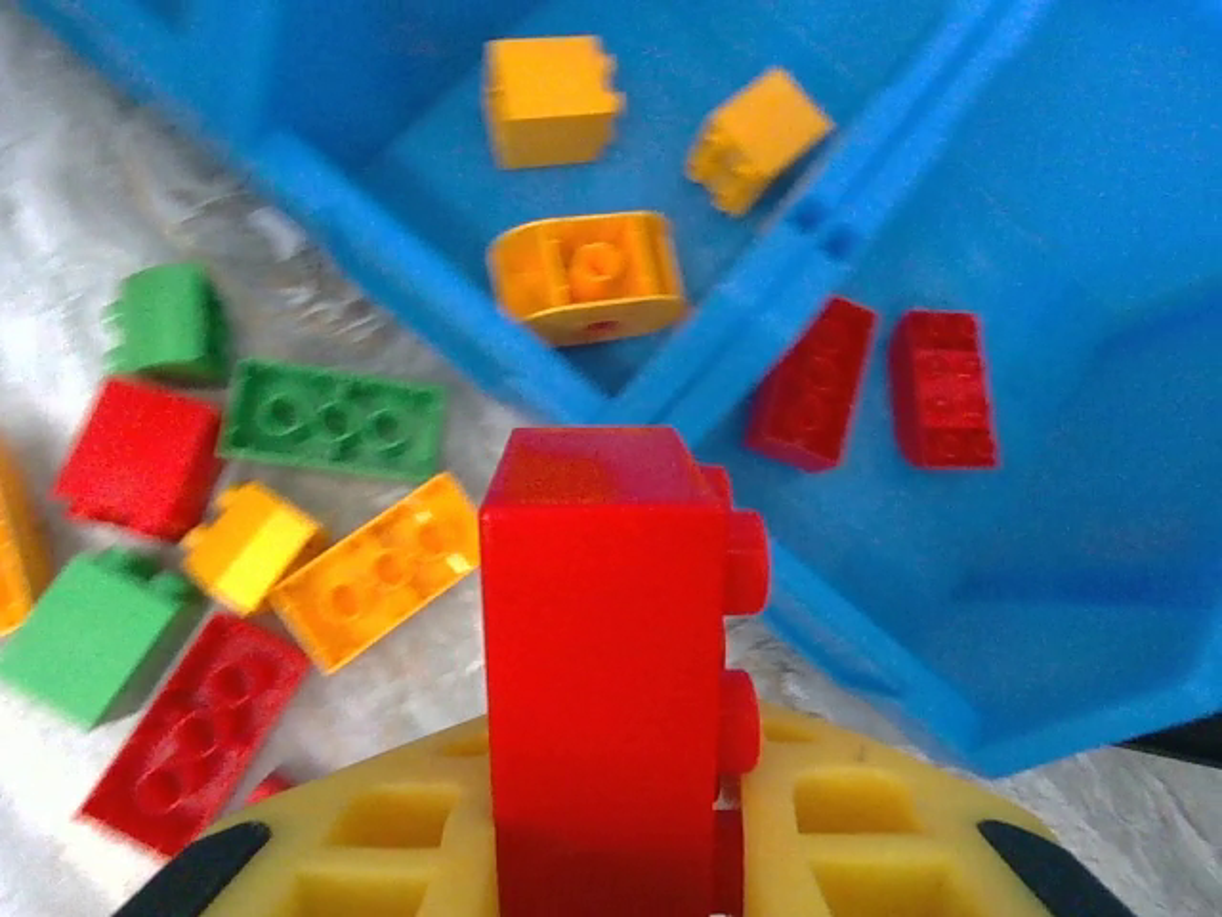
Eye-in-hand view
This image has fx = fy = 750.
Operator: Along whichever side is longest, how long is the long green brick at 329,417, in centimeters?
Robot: 6.7 centimeters
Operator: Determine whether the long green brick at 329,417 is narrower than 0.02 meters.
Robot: no
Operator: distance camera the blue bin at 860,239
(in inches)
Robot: 7.4 inches
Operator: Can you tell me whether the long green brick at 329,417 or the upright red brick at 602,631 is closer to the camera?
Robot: the upright red brick
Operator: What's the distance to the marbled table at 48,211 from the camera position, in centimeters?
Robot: 25.3 centimeters
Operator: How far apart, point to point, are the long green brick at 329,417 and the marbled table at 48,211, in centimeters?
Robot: 12.4 centimeters
